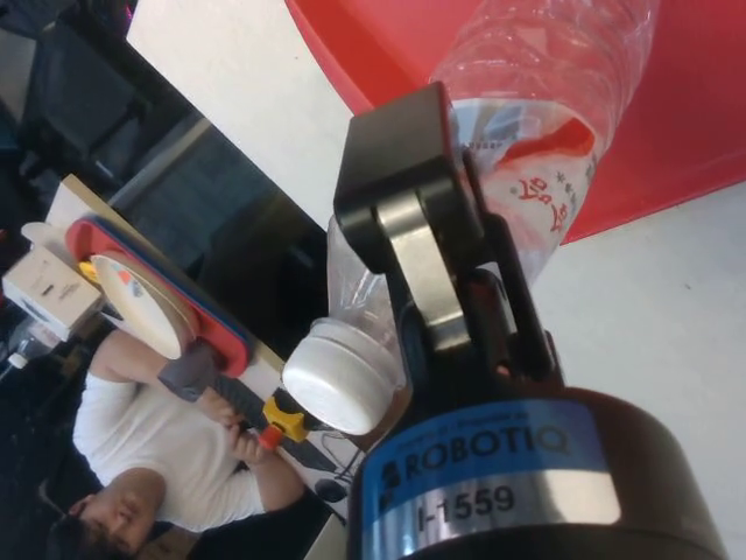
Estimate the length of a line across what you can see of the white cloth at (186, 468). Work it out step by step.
Actual size ~ 53.6 cm
Edges: (82, 403), (259, 513)
Apparent size = sqrt((259 - 82)**2 + (513 - 403)**2) = 208 px
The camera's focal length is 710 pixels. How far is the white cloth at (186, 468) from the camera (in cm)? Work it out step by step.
Depth = focal length * actual size / apparent size = 710 * 53.6 / 208 = 183.0 cm
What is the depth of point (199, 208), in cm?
276.0
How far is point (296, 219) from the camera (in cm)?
171.5
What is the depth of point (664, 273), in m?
0.46
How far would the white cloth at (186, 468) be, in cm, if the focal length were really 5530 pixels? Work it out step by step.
Depth = focal length * actual size / apparent size = 5530 * 53.6 / 208 = 1425.0 cm
